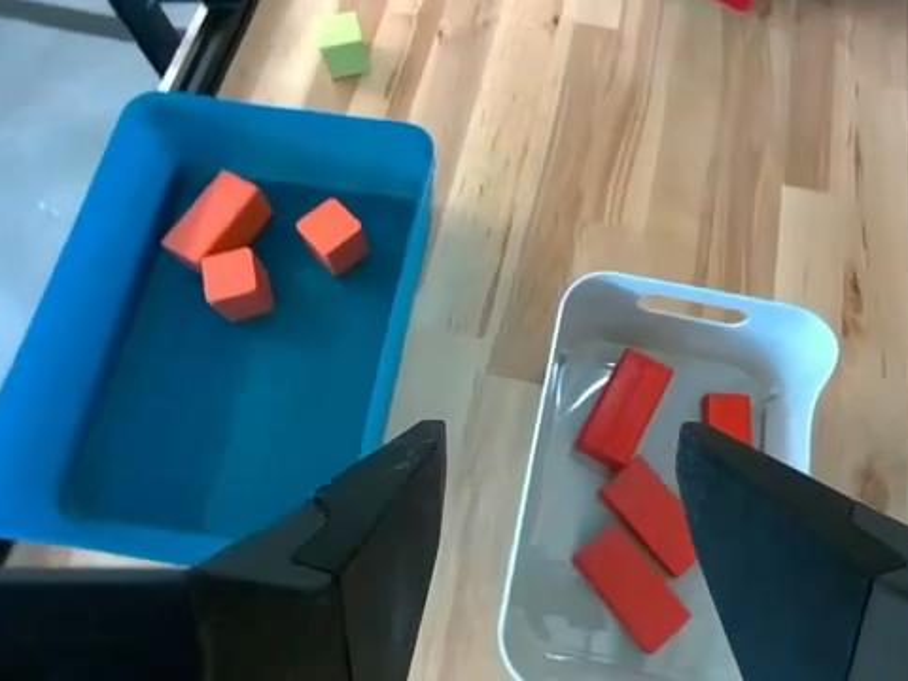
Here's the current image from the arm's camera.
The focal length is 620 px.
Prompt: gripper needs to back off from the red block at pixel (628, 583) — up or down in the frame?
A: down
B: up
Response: B: up

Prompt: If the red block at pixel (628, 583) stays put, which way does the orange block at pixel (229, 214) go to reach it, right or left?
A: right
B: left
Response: A: right

